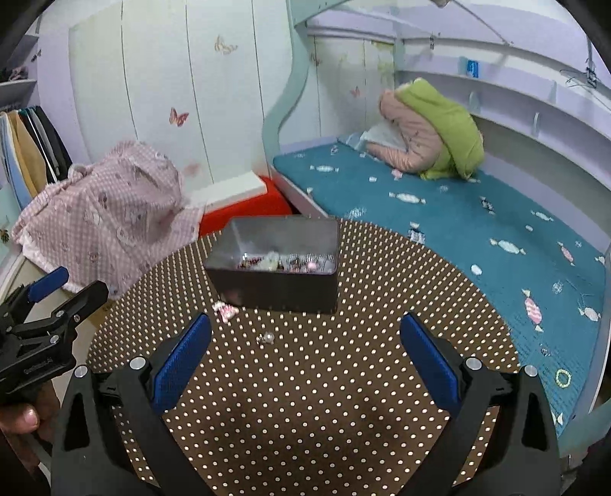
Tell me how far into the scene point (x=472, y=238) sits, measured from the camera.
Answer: around 725 millimeters
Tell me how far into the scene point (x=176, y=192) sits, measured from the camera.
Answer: around 1047 millimeters
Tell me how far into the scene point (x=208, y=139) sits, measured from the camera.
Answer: around 1235 millimeters
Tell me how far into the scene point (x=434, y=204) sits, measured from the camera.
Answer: around 917 millimeters
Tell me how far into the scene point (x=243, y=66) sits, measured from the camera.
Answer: around 1044 millimeters
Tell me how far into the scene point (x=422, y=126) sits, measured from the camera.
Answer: around 990 millimeters
